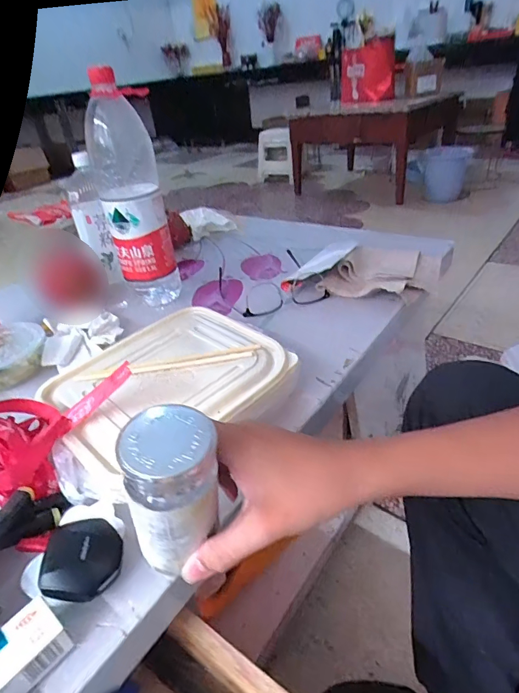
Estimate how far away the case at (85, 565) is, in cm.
30.4
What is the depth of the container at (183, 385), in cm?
45.0
